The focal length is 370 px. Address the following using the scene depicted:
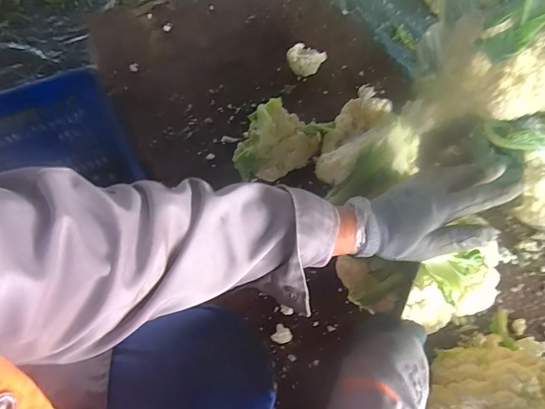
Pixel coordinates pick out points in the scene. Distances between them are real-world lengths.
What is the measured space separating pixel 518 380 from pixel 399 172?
0.886 feet

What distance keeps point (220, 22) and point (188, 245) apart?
60.3 cm

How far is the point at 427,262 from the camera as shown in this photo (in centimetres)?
41.9

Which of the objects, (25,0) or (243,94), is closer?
(243,94)

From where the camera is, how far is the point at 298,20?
2.460ft

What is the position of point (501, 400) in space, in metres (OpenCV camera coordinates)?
(0.226, 0.194, 0.367)

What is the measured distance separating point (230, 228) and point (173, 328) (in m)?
0.148

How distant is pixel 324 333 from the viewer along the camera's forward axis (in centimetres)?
50.1

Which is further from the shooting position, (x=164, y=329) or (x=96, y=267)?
(x=164, y=329)

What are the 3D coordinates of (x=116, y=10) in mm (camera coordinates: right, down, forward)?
(-317, -393, 755)

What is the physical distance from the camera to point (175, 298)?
0.979 feet

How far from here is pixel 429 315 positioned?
415mm

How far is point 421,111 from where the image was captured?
2.031ft

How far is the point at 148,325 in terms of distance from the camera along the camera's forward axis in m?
0.397

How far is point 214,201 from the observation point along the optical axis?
32.0 cm

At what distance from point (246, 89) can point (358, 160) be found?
28.4cm

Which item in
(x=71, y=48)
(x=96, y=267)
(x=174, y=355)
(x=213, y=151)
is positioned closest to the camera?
(x=96, y=267)

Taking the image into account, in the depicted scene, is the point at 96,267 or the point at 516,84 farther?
the point at 516,84

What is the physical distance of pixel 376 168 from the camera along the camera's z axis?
1.608ft

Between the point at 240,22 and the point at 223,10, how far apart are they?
4.4cm

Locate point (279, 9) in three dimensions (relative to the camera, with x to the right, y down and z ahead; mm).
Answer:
(14, -398, 761)

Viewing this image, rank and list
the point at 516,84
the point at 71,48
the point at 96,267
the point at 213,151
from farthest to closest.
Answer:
the point at 71,48 > the point at 213,151 > the point at 516,84 > the point at 96,267
